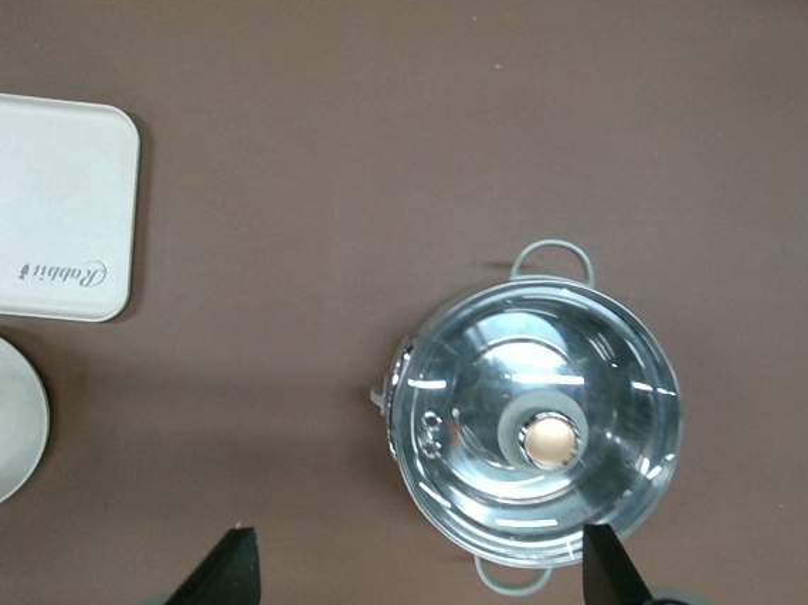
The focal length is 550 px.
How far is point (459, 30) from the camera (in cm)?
57.0
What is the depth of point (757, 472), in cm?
60.0
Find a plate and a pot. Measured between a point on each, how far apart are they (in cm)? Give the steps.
Plate: pixel (23, 400), depth ≈ 55.9 cm
Pot: pixel (530, 400), depth ≈ 43.2 cm
Gap in the image plane ≈ 50.5 cm
Depth gap = 55.9 − 43.2 = 12.7 cm
Distance = √(gap in the image plane² + depth gap²) = √(50.5² + 12.7²) = 52.1 cm
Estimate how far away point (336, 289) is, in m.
0.576
